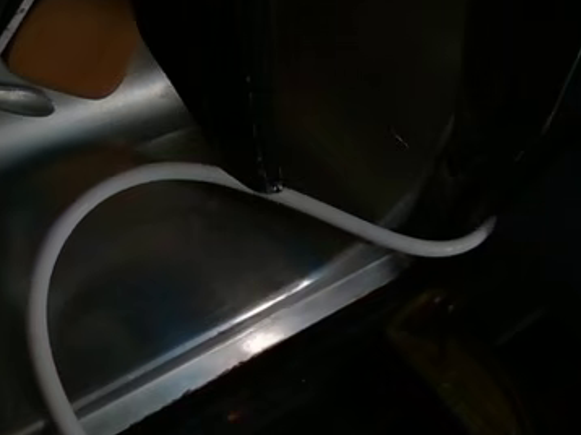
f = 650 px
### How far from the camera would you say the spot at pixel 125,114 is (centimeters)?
47.8 cm, roughly.

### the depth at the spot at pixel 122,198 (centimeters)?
Close to 44.4 cm.

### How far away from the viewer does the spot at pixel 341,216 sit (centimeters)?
42.7 cm or so.

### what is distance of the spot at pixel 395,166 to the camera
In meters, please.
0.444 m or so.

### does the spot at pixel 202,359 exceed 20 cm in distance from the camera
yes

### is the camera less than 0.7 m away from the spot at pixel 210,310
yes

